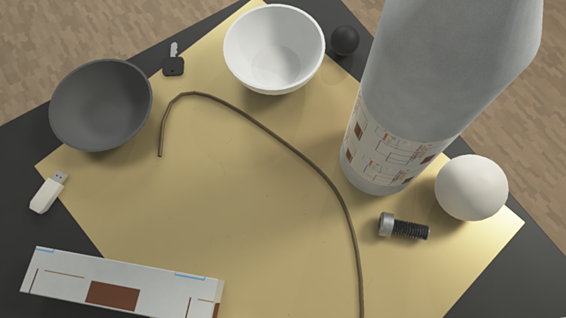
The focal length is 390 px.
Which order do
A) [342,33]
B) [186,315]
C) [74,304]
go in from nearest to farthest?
[186,315] → [74,304] → [342,33]

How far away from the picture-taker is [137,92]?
0.47m

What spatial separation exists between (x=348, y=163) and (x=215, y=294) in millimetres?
183

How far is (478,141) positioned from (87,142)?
1056 mm

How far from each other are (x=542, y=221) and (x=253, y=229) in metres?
0.98

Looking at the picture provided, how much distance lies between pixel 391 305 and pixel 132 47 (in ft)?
3.93

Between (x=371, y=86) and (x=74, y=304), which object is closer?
(x=371, y=86)

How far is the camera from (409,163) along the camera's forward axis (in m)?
0.32

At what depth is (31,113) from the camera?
1.556 ft

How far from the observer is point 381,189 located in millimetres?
405

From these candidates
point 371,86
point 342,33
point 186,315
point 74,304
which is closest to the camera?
point 371,86

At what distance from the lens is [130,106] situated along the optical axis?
469 mm

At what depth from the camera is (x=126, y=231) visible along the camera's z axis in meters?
0.42

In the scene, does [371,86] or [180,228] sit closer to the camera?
[371,86]

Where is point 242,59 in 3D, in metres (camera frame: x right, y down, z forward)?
(-0.049, -0.120, 0.474)

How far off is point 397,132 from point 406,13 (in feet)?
0.30

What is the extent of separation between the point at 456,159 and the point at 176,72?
33.6 cm

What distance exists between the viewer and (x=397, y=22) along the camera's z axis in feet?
0.70

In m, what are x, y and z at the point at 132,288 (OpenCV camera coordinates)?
(-0.141, 0.121, 0.367)

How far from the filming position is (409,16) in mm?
206

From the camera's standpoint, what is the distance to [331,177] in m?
0.44

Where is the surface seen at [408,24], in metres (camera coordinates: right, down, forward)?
(0.066, -0.071, 0.207)

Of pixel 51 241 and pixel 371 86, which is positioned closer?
pixel 371 86
